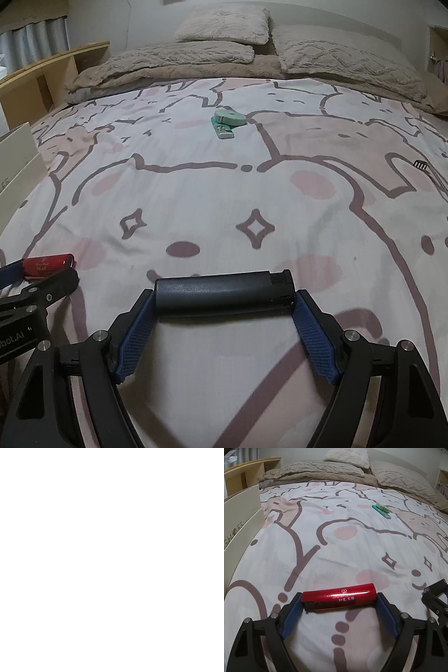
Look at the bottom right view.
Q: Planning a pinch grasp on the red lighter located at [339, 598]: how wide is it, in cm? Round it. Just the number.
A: 2
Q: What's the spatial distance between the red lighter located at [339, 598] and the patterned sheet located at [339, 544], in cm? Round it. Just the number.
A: 9
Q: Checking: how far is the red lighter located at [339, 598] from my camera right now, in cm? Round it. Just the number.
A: 10
